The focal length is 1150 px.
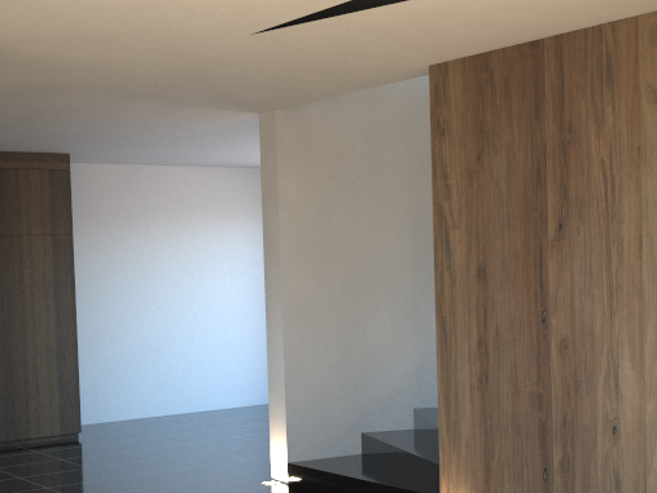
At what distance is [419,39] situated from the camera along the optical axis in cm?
580

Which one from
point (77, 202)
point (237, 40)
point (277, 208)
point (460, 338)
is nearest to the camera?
point (237, 40)

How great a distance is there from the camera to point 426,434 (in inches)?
316

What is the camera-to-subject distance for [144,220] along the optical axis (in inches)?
486

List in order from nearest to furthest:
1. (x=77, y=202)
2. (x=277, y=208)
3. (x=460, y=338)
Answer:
(x=460, y=338)
(x=277, y=208)
(x=77, y=202)

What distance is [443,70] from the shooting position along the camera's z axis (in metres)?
6.47

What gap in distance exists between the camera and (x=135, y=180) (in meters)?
12.3

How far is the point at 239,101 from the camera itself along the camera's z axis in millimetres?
7824

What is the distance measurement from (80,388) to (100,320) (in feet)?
2.42

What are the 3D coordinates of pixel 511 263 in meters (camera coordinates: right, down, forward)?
(0.97, 0.09, 6.04)

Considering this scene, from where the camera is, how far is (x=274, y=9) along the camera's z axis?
5.06 meters

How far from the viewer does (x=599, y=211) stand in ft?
18.2

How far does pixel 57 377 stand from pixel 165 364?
1.79 meters

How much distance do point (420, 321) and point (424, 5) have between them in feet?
12.9

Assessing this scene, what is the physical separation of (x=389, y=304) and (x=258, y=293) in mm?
4691

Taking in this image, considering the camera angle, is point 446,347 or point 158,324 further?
point 158,324

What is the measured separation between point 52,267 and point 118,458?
214 cm

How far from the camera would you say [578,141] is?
5642 millimetres

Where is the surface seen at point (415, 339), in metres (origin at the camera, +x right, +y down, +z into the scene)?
(0.66, 0.70, 8.63)

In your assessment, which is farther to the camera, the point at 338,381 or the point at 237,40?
the point at 338,381

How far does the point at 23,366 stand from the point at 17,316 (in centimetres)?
47

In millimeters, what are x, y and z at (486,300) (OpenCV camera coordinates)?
(858, 295, 6200)

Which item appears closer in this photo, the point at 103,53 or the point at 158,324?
the point at 103,53
